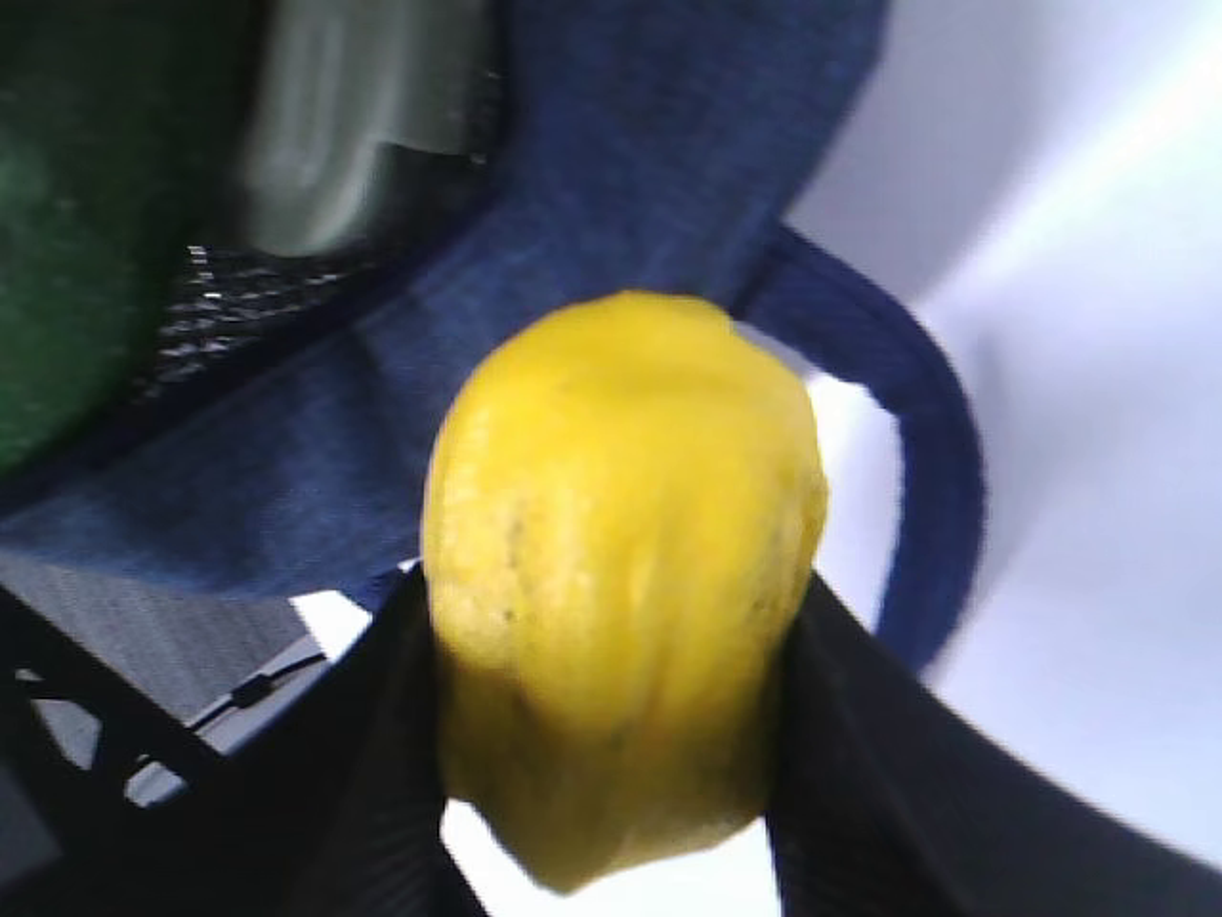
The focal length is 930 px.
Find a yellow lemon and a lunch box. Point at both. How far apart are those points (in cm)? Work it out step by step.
Yellow lemon: at (621, 574), depth ≈ 9.3 cm
Lunch box: at (344, 115), depth ≈ 15.2 cm
Gap across the image ≈ 7.9 cm
Depth gap = 15.2 - 9.3 = 5.9 cm
Total distance = sqrt(gap across the image^2 + depth gap^2) = sqrt(7.9^2 + 5.9^2) = 9.9 cm
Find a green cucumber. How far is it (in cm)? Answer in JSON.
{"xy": [67, 249], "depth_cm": 13.5}
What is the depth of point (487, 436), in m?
0.10
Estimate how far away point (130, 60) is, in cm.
13.2
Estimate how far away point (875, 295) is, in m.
0.14
